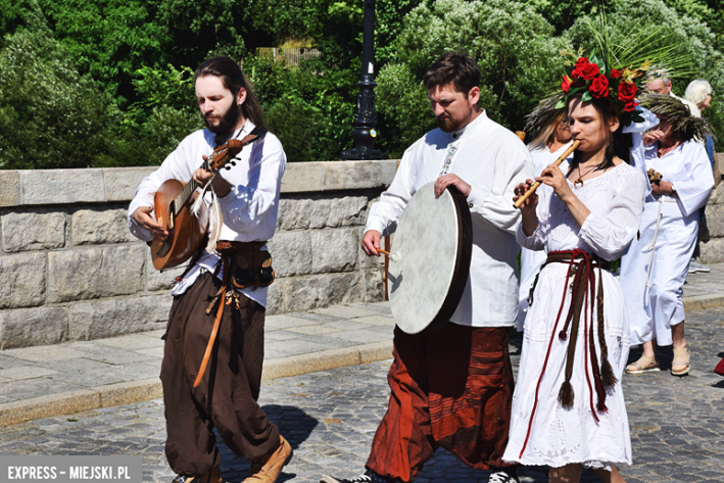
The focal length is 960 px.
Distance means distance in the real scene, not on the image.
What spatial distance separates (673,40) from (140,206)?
20.2 metres

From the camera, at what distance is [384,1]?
3396 centimetres

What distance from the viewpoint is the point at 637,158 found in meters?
3.99

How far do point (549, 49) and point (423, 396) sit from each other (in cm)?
2393

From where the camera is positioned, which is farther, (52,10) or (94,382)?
(52,10)

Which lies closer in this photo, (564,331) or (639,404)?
(564,331)

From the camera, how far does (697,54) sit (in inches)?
968

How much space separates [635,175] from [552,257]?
0.47m

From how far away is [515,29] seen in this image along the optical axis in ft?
89.4

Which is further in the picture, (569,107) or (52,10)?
(52,10)

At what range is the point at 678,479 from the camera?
4.61 metres

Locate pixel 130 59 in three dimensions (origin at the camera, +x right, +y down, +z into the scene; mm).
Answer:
(-9380, -7356, 38624)

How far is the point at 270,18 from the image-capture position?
46.8m

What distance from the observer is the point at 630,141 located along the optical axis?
12.9 ft

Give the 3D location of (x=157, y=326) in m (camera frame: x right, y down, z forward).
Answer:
(-1.75, 0.73, 8.21)

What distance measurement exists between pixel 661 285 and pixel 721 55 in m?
20.9

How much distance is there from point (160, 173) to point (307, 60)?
37.3 metres

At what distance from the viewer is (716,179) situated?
32.9ft

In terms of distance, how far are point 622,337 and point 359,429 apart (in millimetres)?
2162

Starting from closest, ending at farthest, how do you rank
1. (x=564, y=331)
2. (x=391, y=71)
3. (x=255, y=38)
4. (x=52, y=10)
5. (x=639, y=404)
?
(x=564, y=331)
(x=639, y=404)
(x=391, y=71)
(x=52, y=10)
(x=255, y=38)

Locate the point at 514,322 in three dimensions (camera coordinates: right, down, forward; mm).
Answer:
(697, 370, 4380)

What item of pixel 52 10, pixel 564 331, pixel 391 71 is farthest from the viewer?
pixel 52 10

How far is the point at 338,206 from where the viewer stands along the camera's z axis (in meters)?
9.56
